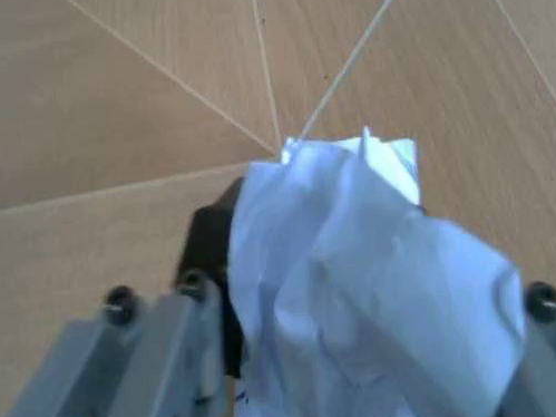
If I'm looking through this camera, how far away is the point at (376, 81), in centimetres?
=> About 19.2 cm.
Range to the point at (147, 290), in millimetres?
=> About 149 mm.
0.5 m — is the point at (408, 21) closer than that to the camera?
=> Yep.
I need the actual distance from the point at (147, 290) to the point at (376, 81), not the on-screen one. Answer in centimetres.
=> About 13.8 cm.
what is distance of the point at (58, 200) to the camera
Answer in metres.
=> About 0.165 m.
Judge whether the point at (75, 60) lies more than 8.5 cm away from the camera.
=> Yep.
